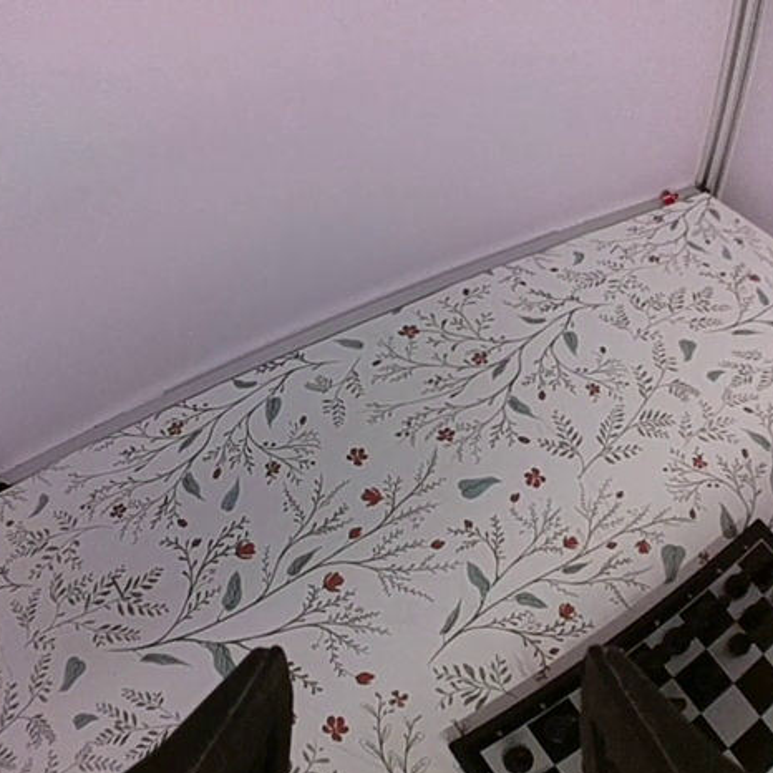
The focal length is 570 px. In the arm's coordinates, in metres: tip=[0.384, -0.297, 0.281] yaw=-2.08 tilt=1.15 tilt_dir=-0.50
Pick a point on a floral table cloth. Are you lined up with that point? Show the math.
Floral table cloth: at (437, 493)
Spot straight below the gripper: (445, 760)
Error right in the image ≈ -0.004 m
Error up in the image ≈ 0.197 m
Image right, in the arm's axes = (cos(yaw), sin(yaw)) = (cos(-2.08), sin(-2.08)) = (-0.487, -0.873)
Image up, in the arm's axes = (-sin(yaw), cos(yaw)) = (0.873, -0.487)
Move = error right * image right + error up * image up = -0.004 * (-0.487, -0.873) + 0.197 * (0.873, -0.487) = (0.174, -0.092) m
New position = tip + move = (0.384, -0.297) + (0.174, -0.092) = (0.558, -0.389) m
Length of the move = sqrt(0.174^2 + (-0.092)^2) = 0.197 m
Lined up (within 0.02 m)? 0.197 >= 0.02, so no
